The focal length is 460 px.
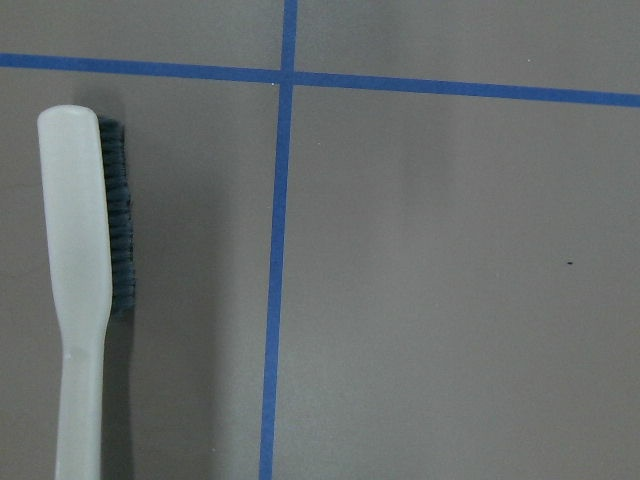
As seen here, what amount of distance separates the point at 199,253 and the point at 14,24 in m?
0.218

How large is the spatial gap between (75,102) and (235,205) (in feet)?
0.464

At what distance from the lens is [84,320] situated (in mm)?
297

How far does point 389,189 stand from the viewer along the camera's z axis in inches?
14.08

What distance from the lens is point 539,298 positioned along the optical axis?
365 millimetres

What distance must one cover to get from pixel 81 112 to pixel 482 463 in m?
0.390

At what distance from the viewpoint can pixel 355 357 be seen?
359 millimetres

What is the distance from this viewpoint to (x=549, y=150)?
362 millimetres

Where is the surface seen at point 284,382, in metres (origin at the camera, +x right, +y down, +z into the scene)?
(-0.028, 0.111, 0.357)

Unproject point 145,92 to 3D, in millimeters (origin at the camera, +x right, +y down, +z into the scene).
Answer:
(-132, -110, 348)

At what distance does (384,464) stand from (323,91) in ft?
0.963

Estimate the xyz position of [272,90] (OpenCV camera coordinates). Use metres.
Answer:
(-0.037, -0.113, 0.352)

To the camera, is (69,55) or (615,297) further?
(615,297)

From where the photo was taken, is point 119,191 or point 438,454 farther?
point 438,454

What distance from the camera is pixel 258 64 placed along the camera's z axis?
0.351m

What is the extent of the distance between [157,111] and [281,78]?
0.097 m

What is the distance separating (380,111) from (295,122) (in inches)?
2.60

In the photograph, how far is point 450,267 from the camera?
361mm

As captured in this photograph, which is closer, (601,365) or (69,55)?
(69,55)

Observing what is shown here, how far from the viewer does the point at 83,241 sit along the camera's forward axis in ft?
0.982

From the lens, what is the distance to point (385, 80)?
35.5 centimetres
